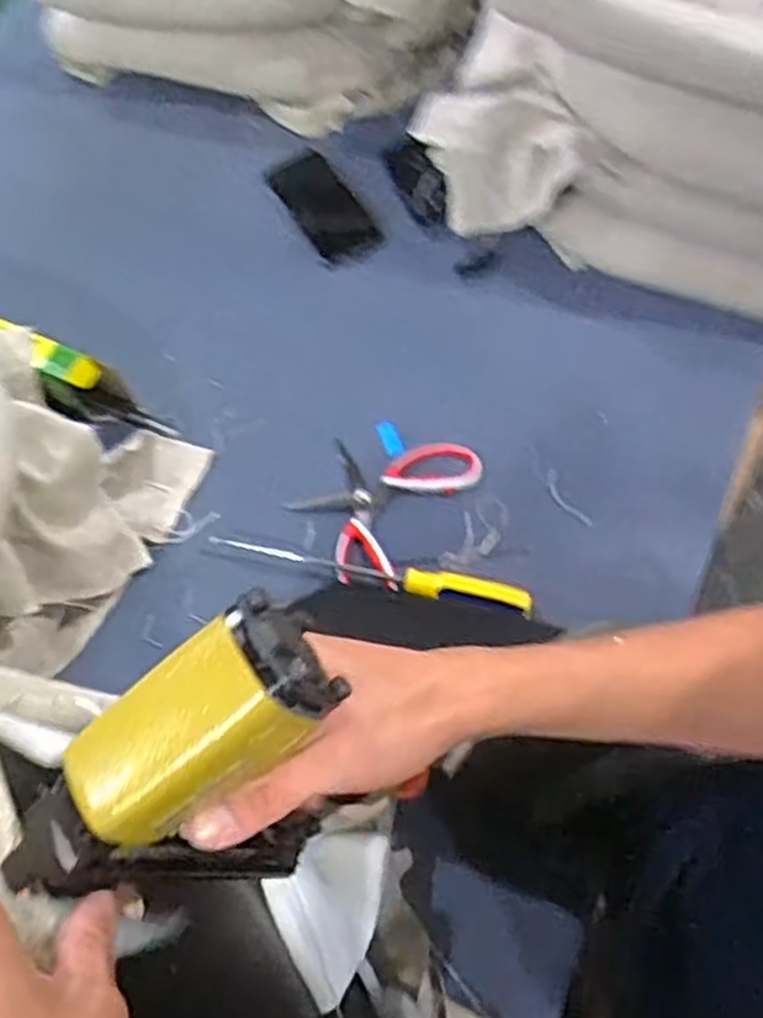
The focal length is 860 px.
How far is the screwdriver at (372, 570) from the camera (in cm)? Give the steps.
Edge pixels: (211, 537), (532, 596)
True span across the line of sight ≈ 30.4 cm
Span in the image = √((532 − 211)² + (596 − 537)²) = 326 px
Depth = focal length × true span ÷ span in the image = 860 × 30.4 ÷ 326 = 80.2 cm
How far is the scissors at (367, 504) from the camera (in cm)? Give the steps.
Edge pixels: (452, 442), (338, 573)
True span across the line of sight ≈ 16.8 cm
Span in the image = √((452 − 338)² + (573 − 442)²) = 174 px
Depth = focal length × true span ÷ span in the image = 860 × 16.8 ÷ 174 = 83.0 cm
